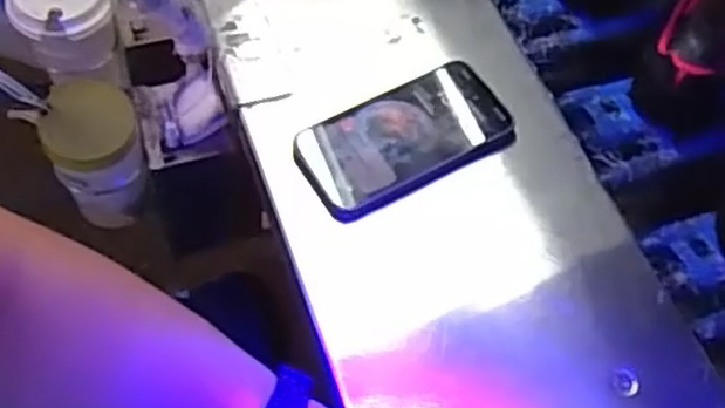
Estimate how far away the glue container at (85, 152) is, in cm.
74.4
